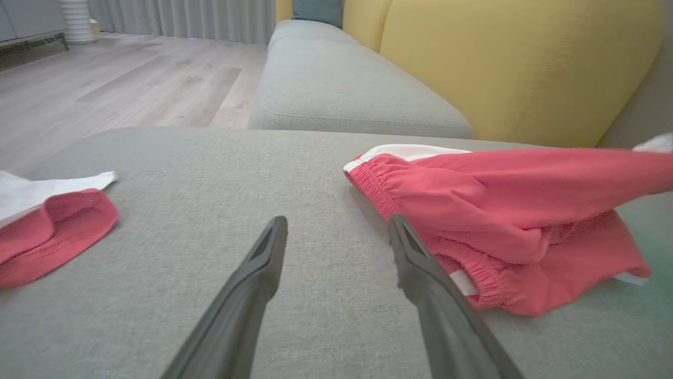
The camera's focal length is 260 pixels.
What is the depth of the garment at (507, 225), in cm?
19.9
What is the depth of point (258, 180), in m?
0.267
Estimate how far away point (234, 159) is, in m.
0.299
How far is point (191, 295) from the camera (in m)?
0.166
